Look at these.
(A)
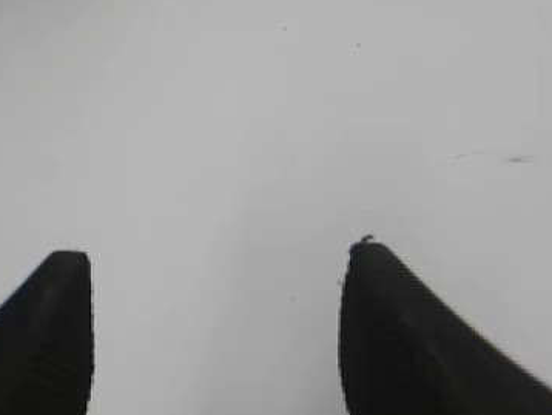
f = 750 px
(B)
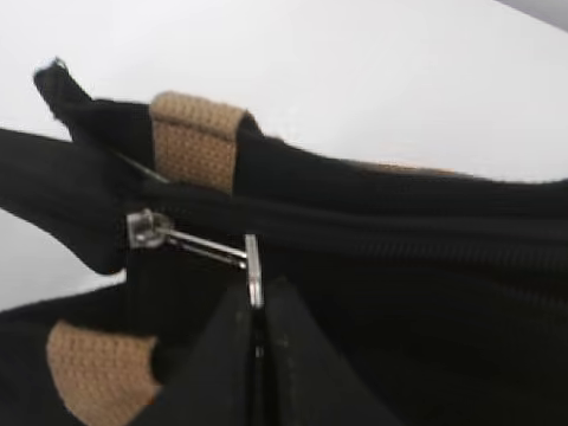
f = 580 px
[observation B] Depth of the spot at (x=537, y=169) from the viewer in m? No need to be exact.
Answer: 0.34 m
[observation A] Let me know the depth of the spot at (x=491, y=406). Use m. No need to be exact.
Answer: 0.08 m
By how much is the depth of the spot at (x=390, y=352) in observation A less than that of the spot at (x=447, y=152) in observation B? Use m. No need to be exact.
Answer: 0.26 m
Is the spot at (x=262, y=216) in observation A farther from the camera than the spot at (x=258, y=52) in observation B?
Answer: Nope
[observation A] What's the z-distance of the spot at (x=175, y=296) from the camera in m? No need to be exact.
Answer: 0.32 m
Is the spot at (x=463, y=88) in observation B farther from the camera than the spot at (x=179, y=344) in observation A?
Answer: Yep
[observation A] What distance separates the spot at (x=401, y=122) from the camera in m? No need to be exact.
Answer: 0.37 m
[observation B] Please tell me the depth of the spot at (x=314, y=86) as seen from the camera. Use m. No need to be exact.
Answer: 0.40 m
